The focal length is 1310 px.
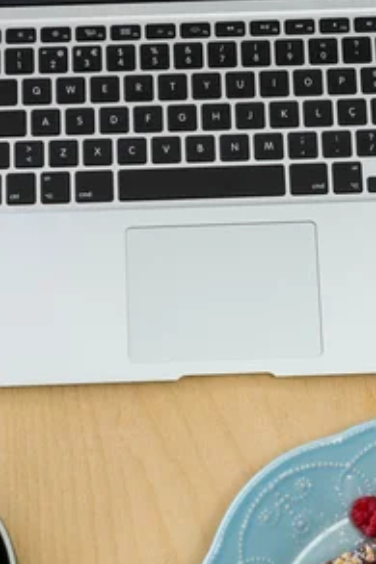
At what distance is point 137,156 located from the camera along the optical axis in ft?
3.25

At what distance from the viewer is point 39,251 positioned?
0.98m

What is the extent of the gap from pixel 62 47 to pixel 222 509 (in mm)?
373

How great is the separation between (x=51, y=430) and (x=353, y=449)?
0.74 ft

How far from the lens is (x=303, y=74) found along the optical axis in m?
1.01

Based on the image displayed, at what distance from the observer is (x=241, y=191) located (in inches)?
38.8

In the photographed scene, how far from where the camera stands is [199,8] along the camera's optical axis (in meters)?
1.02

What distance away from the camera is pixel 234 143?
992 millimetres

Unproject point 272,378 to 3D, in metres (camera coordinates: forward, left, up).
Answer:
(0.98, -0.06, -0.07)

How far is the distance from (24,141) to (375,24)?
28cm

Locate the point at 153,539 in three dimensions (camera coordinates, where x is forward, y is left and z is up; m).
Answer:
(0.95, 0.03, -0.19)

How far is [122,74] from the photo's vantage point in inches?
39.8

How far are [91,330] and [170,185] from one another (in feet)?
0.41

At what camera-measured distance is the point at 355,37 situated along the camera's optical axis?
1013mm

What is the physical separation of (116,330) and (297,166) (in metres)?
0.18

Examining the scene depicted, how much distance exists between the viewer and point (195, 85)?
100 centimetres

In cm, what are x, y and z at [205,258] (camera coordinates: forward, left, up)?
(98, -1, 2)

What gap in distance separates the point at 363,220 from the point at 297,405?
147 millimetres
